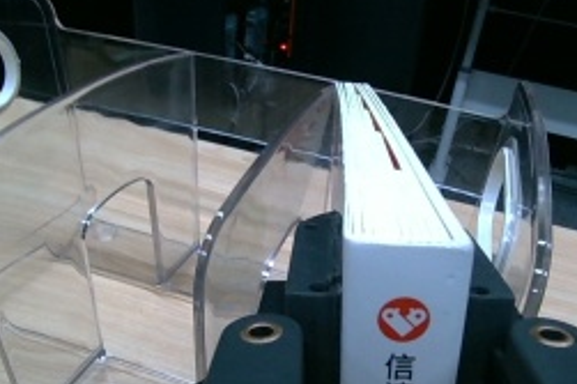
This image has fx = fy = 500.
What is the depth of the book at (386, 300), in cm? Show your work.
Actual size ≈ 1.8 cm
Edges: (341, 300), (467, 300)
Size in pixels = 467 - 341 = 126 px
Depth = focal length × actual size / size in pixels = 500 × 1.8 / 126 = 7.1 cm
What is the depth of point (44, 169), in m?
0.173
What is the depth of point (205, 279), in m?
0.133
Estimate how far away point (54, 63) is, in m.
0.261
